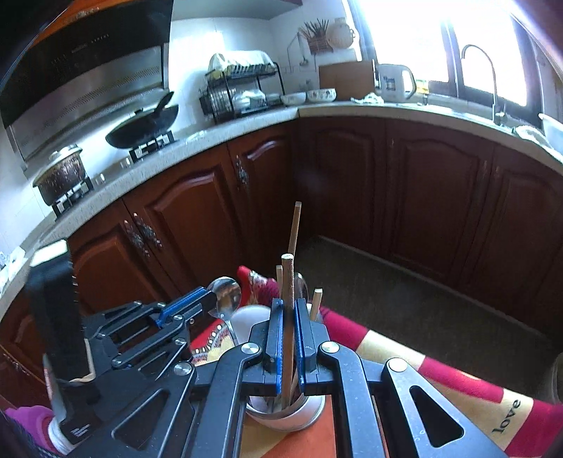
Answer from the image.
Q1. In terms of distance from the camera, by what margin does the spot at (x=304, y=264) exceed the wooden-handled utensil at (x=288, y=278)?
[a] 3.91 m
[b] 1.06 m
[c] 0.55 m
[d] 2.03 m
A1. b

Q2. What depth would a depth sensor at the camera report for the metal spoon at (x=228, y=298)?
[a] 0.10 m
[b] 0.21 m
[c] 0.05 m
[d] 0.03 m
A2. b

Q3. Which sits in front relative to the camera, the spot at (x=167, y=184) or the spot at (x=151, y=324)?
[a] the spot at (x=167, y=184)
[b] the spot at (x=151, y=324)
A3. b

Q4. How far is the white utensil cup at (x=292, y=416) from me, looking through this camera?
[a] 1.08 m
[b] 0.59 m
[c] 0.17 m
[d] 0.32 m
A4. c

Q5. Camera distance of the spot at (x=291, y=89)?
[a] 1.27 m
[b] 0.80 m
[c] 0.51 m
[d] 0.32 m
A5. a

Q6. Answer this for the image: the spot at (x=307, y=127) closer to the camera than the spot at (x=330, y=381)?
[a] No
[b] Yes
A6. a

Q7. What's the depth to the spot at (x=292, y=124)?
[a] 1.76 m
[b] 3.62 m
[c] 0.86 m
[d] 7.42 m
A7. c

